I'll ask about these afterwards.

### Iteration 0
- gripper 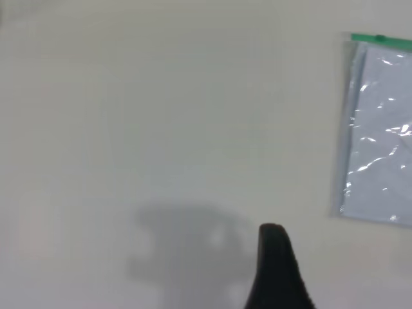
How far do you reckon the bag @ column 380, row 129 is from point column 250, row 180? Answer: 7.1 inches

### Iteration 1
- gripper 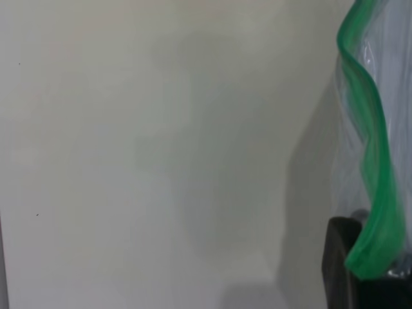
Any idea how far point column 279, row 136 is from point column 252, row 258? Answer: 3.8 inches
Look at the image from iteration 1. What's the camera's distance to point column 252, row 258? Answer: 11.1 inches
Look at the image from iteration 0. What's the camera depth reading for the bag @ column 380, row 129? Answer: 20.1 inches
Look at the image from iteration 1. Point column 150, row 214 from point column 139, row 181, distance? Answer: 1.1 inches
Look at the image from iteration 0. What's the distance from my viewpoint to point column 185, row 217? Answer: 19.4 inches
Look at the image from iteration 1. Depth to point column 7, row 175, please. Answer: 13.0 inches
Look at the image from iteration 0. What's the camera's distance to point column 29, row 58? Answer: 21.1 inches
